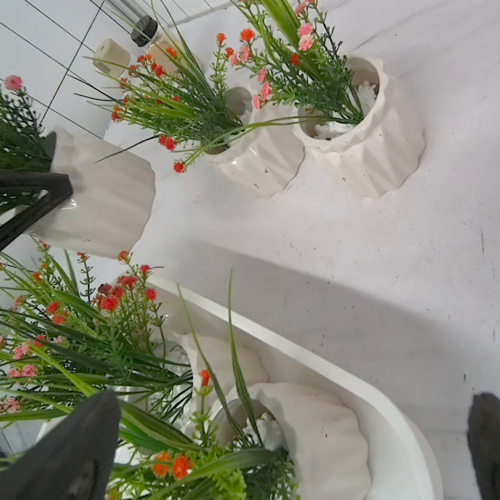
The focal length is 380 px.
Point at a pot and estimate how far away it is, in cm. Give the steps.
Pixel: (371, 158)
Edge pixels: (326, 169), (403, 92)
Apparent size = √((403 - 326)² + (169 - 92)²) = 109 px
True size ≈ 8.0 cm
Distance = focal length · true size / apparent size = 380 · 8.0 / 109 = 27.9 cm
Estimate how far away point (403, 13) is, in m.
0.41
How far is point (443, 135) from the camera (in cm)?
31.9
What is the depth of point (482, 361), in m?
0.24
